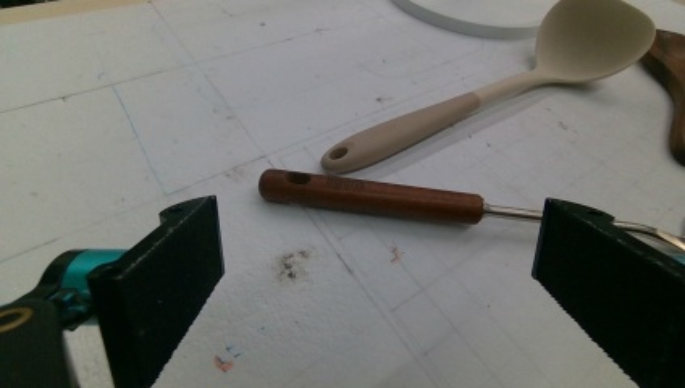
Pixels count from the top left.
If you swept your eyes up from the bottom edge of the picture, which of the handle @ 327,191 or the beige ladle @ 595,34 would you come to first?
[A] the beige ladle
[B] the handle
B

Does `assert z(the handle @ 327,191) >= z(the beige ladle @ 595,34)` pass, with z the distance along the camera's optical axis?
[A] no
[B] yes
A

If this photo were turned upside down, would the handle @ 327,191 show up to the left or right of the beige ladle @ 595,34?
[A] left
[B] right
B

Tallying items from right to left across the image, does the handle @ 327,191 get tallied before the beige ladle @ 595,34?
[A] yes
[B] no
B

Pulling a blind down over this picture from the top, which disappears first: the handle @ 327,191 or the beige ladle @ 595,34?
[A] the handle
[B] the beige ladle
B

